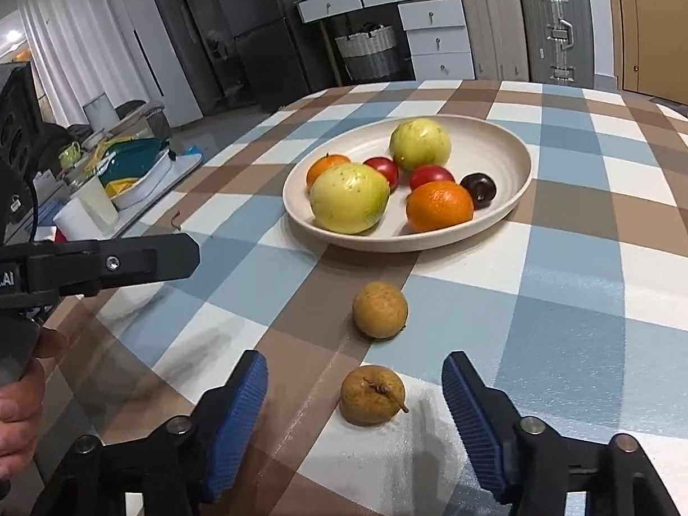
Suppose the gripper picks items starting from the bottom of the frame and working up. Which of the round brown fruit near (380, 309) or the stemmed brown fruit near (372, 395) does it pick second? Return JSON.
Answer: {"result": "the round brown fruit"}
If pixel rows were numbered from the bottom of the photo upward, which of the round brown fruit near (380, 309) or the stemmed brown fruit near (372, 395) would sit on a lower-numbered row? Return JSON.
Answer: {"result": "the stemmed brown fruit"}
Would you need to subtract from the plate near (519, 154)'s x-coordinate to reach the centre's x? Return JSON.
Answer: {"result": "yes"}
